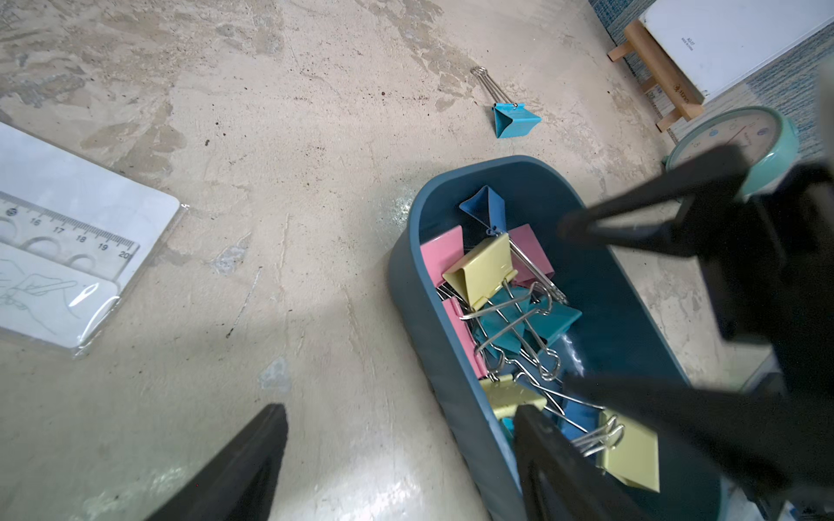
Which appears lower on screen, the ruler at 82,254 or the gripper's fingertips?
The gripper's fingertips are lower in the picture.
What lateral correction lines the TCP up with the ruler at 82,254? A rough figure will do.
I'd say 15 cm left.
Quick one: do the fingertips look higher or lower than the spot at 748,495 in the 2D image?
The fingertips are higher in the 2D image.
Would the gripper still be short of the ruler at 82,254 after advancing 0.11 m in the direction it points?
No.
